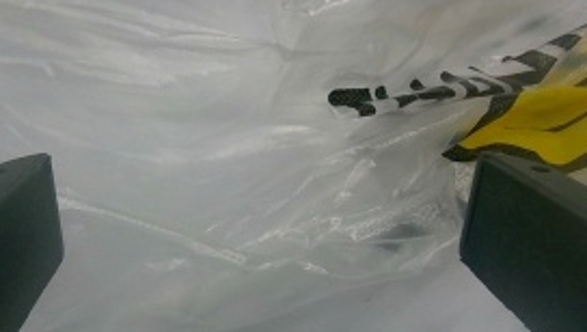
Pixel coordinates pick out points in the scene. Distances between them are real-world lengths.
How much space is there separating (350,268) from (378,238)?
0.014 meters

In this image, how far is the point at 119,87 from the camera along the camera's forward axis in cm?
12.3

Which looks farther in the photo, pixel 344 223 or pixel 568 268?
pixel 344 223

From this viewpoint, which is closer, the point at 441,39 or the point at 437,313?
the point at 437,313

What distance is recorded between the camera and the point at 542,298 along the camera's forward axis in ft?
0.274

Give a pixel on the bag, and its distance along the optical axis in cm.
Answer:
(203,121), 13.3 cm

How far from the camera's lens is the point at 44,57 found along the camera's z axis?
119 mm

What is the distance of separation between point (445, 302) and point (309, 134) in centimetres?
5.9

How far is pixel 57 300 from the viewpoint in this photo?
0.117 m

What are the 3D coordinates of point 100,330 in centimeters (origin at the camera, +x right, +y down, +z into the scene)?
(-5.0, 4.3, 11.5)

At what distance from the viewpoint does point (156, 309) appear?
0.388 feet

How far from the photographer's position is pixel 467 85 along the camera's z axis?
163 mm

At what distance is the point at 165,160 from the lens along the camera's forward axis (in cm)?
14.4

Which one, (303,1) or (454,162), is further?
(454,162)

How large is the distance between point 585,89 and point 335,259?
104 millimetres

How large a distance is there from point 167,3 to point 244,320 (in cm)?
8.0

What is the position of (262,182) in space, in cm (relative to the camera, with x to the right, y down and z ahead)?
(-0.9, 0.5, 13.5)

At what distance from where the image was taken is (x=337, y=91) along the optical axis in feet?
0.431
